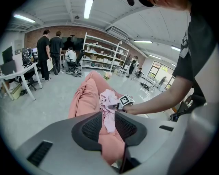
Seen from the camera, the seat @ (85, 95) lies at a depth of 27 centimeters.
The range from the camera to the spot at pixel (147, 67) is 578 centimeters.
The distance separating the seat @ (85, 95) and the spot at pixel (143, 53) is roughly 719 centimeters.
